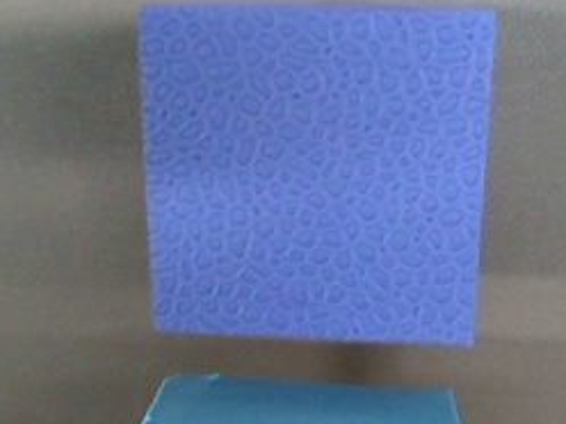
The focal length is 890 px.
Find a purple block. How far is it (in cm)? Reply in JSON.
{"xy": [313, 131], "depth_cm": 15.6}
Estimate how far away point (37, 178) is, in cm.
22.6
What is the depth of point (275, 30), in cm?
15.0
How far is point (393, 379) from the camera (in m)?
0.238
